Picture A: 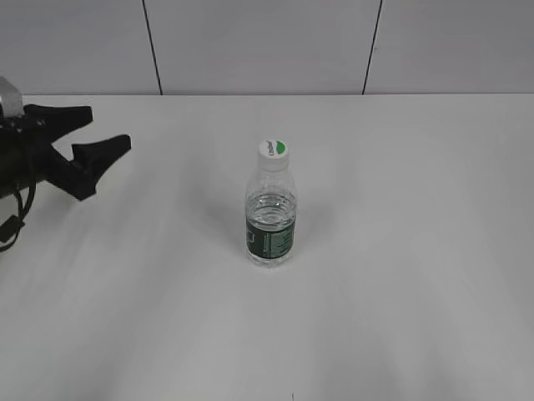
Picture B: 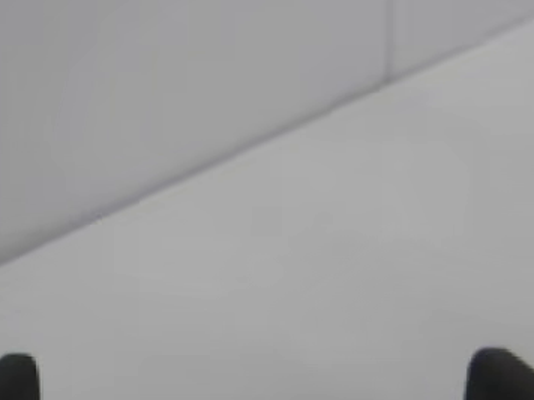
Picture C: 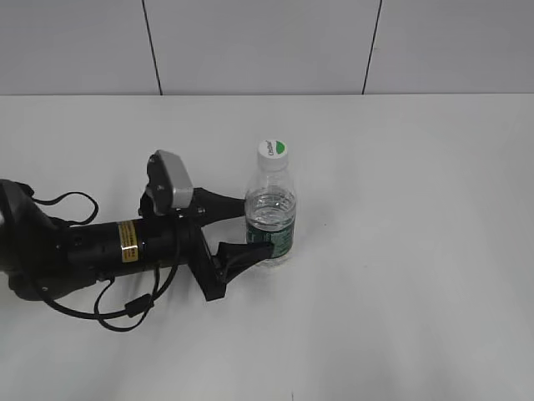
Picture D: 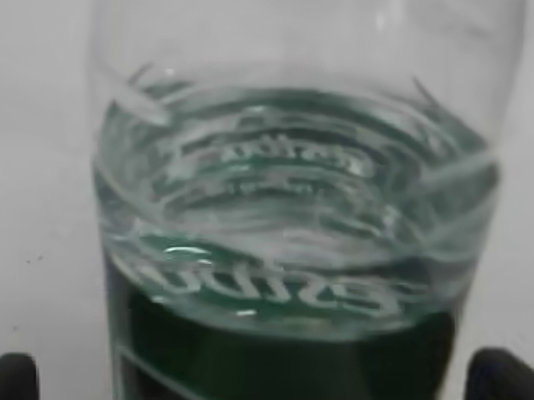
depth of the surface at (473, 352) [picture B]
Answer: 316 millimeters.
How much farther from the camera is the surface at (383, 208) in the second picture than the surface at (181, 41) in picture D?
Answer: 63 millimeters.
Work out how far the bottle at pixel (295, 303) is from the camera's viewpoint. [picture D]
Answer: 94 millimeters.
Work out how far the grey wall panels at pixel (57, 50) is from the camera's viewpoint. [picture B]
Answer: 398 millimeters.
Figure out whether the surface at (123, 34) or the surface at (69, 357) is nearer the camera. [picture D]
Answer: The surface at (69, 357).
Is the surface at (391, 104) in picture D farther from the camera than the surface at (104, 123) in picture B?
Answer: No.
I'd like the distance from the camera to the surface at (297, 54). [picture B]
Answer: 526 millimeters.
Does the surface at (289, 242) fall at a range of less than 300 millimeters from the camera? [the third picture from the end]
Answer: No.
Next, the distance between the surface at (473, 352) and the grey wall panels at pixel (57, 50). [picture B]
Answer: 261 millimeters.
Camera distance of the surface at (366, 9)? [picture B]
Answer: 557 millimeters.
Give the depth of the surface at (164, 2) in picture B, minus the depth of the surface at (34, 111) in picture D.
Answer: 137 millimeters.
